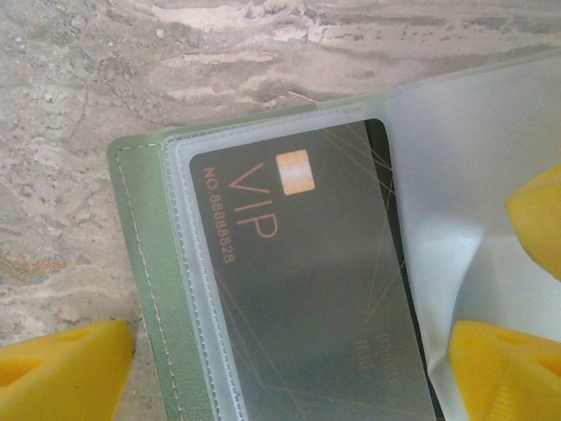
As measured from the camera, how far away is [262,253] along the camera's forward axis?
0.292 ft

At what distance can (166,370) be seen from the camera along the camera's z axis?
0.088 m

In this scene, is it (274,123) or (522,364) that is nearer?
(522,364)

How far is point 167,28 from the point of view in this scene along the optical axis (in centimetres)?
10.3

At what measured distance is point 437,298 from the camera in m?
0.098

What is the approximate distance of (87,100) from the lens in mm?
100

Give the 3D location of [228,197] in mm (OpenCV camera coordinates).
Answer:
(-15, -3, 89)

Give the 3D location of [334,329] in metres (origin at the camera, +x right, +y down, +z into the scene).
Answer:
(0.013, 0.031, 0.089)

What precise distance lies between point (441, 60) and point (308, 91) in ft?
0.142

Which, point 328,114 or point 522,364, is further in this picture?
point 328,114

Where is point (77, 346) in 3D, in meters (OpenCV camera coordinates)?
(-0.045, 0.029, 0.073)

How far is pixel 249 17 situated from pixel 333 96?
0.117 feet

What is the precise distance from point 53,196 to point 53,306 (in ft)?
0.102

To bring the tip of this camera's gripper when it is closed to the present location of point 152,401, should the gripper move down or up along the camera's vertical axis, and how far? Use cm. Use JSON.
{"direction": "down", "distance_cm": 1.8}

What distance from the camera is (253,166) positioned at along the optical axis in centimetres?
9.0

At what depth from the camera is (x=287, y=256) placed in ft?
0.293

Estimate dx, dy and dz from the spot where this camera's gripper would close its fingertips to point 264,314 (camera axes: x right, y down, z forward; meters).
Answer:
(-0.007, -0.009, -0.005)

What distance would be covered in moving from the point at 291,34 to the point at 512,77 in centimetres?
7.1

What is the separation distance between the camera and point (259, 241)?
8.9 centimetres

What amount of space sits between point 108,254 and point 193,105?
5.0 centimetres

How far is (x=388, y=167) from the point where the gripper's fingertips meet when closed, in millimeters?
54

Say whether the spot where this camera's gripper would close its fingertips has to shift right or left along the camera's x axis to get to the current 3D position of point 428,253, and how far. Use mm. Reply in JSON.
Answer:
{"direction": "right", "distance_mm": 40}

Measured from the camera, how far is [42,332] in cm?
9.4

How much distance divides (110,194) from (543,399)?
111 millimetres
